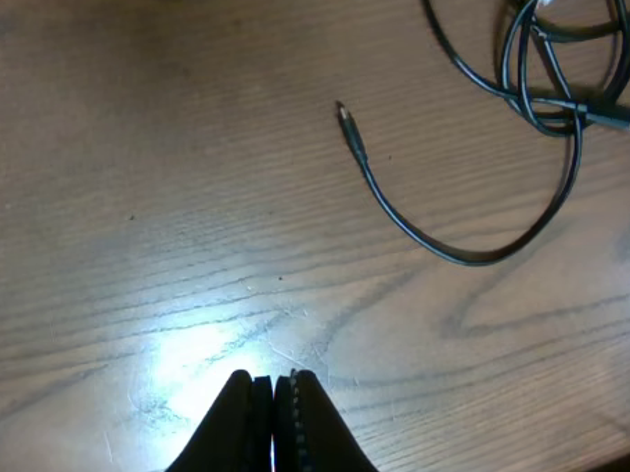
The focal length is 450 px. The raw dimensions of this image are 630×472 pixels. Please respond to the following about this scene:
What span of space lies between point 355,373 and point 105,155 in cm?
19.7

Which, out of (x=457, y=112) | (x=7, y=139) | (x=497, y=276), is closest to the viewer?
(x=7, y=139)

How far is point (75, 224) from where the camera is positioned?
230 mm

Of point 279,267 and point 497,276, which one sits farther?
point 497,276

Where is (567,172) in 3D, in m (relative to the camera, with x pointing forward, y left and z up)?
(0.311, -0.165, 0.042)

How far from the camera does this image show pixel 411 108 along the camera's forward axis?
0.901ft

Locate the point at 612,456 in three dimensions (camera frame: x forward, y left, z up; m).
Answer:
(0.357, -0.224, -0.166)

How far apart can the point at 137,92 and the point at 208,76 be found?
0.038 metres

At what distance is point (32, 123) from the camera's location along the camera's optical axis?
8.58 inches

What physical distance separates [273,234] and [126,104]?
10.7 cm

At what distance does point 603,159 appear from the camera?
0.317 m

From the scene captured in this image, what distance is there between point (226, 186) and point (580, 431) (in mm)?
314

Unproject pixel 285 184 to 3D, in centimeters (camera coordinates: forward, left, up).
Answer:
(25.9, 1.7, 2.9)

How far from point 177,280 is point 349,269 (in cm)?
10.2

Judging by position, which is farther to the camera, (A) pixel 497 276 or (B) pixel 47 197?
(A) pixel 497 276

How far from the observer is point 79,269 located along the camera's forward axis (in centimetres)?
23.4

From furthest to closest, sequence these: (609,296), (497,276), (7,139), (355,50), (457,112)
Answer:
(609,296)
(497,276)
(457,112)
(355,50)
(7,139)

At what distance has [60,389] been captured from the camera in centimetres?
23.9

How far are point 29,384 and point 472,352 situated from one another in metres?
0.273

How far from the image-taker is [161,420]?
0.845 feet

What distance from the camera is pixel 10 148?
8.52 inches

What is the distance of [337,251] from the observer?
274mm

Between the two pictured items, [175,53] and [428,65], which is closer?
[175,53]
